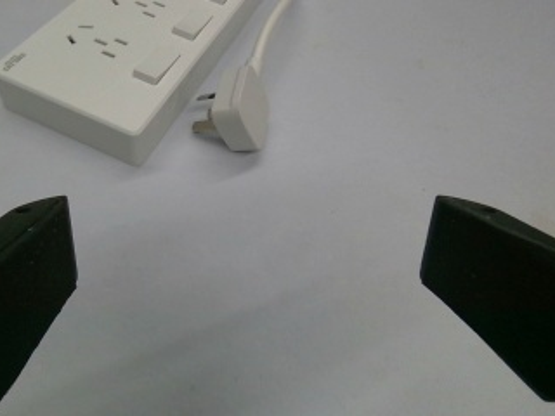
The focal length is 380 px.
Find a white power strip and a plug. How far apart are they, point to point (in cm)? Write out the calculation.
White power strip: pixel (103, 77), depth ≈ 19.5 cm
Plug: pixel (235, 123), depth ≈ 18.7 cm
Offset in the image plane ≈ 7.3 cm
Depth offset = 19.5 - 18.7 = 0.8 cm
Distance = √(offset in the image plane² + depth offset²) = √(7.3² + 0.8²) = 7.3 cm
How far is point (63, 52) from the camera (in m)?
0.200
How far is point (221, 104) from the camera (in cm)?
18.6
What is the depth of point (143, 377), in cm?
14.6
